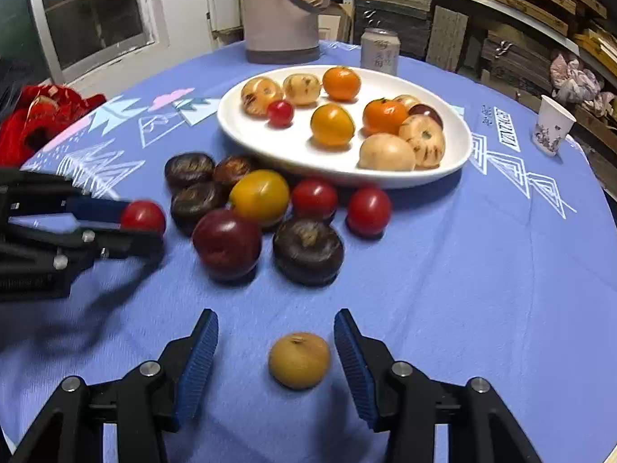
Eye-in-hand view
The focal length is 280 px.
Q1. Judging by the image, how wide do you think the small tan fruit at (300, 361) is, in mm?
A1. About 29 millimetres.

